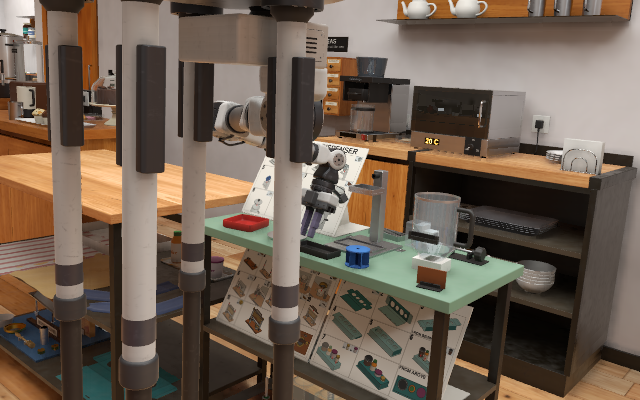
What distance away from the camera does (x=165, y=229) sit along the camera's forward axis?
4.710 m

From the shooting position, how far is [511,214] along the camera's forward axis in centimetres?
285.8

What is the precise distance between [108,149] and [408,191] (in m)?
1.539

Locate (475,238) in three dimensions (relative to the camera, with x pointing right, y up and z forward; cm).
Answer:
(82.7, -20.5, 320.3)

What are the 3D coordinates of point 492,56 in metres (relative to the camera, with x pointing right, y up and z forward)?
(0.870, 0.724, 3.036)

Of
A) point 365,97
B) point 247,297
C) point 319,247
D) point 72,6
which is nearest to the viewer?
point 72,6

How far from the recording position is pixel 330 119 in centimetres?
377.4

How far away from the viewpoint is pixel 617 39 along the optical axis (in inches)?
104.45

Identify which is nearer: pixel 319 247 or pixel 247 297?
pixel 319 247

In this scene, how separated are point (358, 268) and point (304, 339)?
15.07 inches

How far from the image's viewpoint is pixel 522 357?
8.525 ft

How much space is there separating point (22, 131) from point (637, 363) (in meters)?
3.149

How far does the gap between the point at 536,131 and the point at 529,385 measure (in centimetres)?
119.1

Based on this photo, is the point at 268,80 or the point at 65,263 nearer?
the point at 268,80

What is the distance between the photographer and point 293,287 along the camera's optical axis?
1.051 m

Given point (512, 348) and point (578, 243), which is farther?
point (512, 348)

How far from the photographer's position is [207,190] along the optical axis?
2.150 metres

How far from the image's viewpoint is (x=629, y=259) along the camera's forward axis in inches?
107.40

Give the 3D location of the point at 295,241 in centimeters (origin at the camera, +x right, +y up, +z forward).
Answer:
(-4.2, -7.1, 103.6)

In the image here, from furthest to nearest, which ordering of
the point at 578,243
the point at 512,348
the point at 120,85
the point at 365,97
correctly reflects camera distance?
the point at 365,97 > the point at 512,348 > the point at 578,243 > the point at 120,85

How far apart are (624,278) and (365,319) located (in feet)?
5.337

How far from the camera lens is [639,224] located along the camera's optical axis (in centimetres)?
268.3

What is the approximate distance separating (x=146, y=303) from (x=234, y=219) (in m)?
1.073
